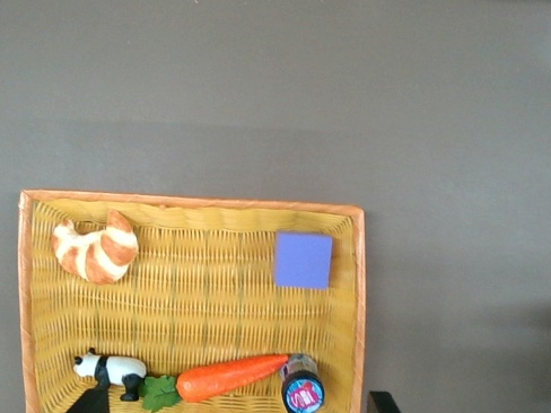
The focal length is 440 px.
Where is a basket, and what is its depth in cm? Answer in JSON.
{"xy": [198, 300], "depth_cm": 56.3}
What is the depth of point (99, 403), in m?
0.141
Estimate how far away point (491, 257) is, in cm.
57.2
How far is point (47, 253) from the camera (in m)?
0.526
